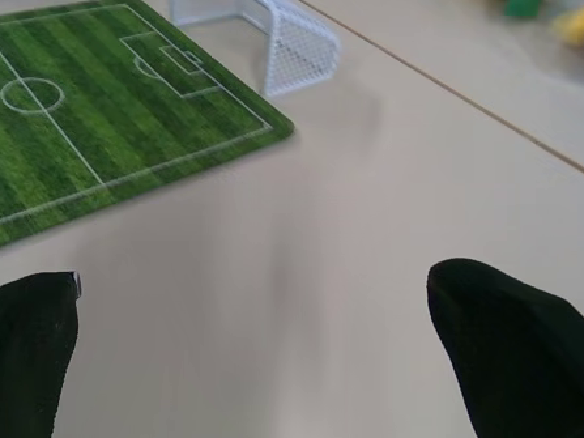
Determine the distance from the surface at [222, 239] to the surface at [46, 332]. I need it in mm. No need to be exact. Return JSON.

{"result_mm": 149}

Determine the distance from the surface at [344, 234] to the surface at [293, 328]. I need it in mm. No need to be exact. Return JSON.

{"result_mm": 62}

Determine the distance from the surface at [494, 126] to the surface at [235, 417]. I need it in mm. No need to be exact. Return JSON.

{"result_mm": 264}

does the surface at [541, 72] sit further than 200 mm away from the lens
Return JSON.

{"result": true}

